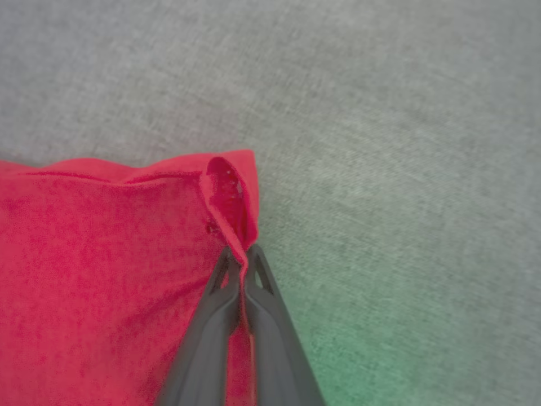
In this image, is the surface at (x=216, y=38) over 7 inches away from the camera? no
Give the depth of the surface at (x=101, y=329) relative to the camera. 3.3 inches
Find how much deeper the surface at (x=314, y=34) is than the surface at (x=150, y=267) in this image. 1.0 inches
How far is the surface at (x=327, y=325) from me, looking through this camera? 3.9 inches
Say which is nearer to the lens: the surface at (x=509, y=144) or the surface at (x=134, y=318). the surface at (x=134, y=318)
